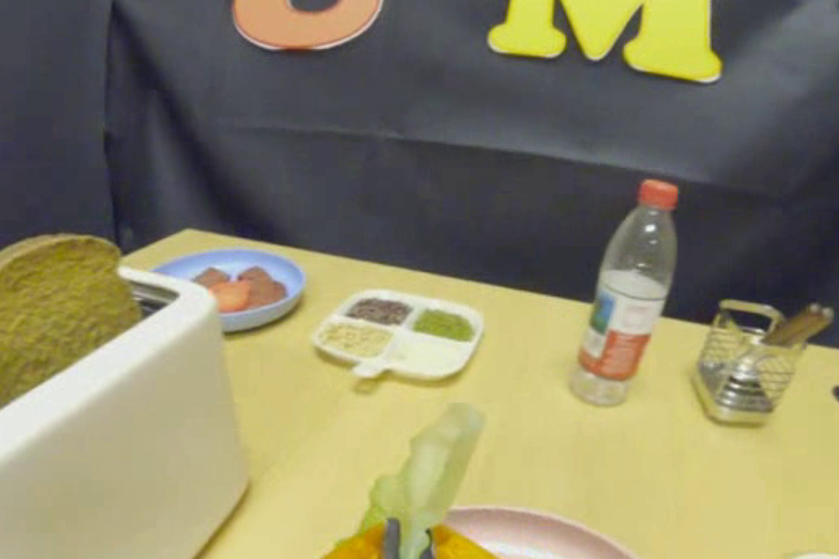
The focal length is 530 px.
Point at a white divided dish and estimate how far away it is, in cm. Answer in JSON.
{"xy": [403, 336], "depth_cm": 54.3}
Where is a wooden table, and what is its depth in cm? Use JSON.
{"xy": [678, 463], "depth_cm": 39.8}
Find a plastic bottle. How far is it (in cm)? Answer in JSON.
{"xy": [628, 300], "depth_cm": 42.9}
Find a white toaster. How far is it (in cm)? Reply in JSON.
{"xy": [57, 481], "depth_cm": 15.5}
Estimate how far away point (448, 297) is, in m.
0.671
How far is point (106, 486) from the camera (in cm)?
18.3
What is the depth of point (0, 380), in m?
0.161
